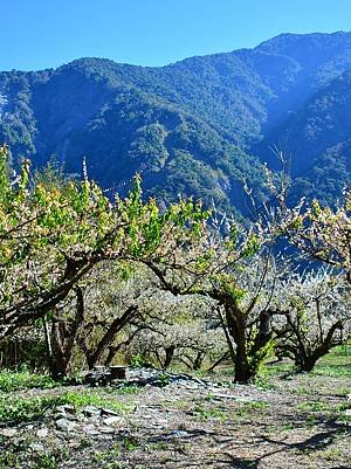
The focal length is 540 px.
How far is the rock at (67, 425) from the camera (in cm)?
853.1
